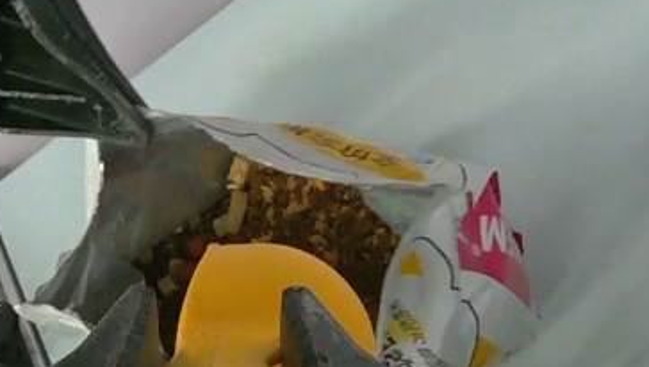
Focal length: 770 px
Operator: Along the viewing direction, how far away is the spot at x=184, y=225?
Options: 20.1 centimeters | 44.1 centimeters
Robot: 44.1 centimeters
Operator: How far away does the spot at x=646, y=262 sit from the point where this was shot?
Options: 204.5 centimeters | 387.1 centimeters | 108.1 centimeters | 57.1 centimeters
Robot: 57.1 centimeters
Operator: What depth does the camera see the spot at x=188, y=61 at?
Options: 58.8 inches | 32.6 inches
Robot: 32.6 inches
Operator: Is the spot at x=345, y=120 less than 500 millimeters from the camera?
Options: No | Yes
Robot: No
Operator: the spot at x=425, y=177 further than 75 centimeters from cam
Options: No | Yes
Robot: No
